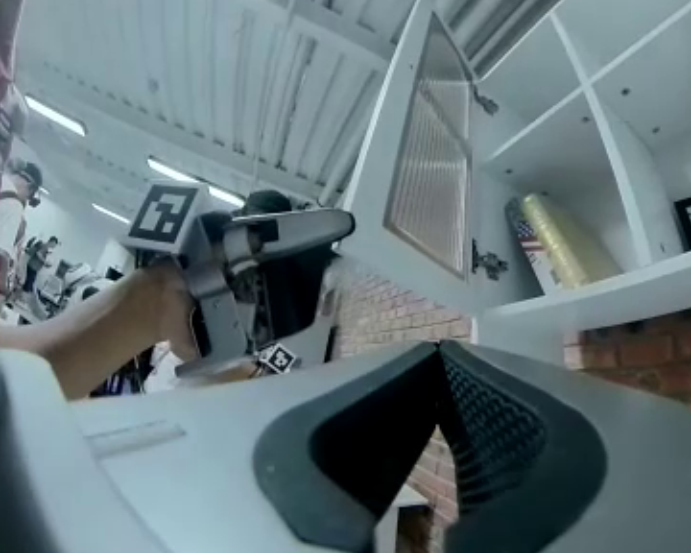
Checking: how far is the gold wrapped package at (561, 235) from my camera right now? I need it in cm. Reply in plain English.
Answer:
Relative to the camera, the gold wrapped package at (561, 235) sits at a depth of 37 centimeters.
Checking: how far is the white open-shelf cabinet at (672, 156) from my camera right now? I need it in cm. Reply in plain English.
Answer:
Relative to the camera, the white open-shelf cabinet at (672, 156) sits at a depth of 27 centimeters.
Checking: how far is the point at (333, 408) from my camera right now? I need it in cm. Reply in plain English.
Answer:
Relative to the camera, the point at (333, 408) sits at a depth of 8 centimeters.
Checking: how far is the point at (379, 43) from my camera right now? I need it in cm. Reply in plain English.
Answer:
Relative to the camera, the point at (379, 43) sits at a depth of 135 centimeters.
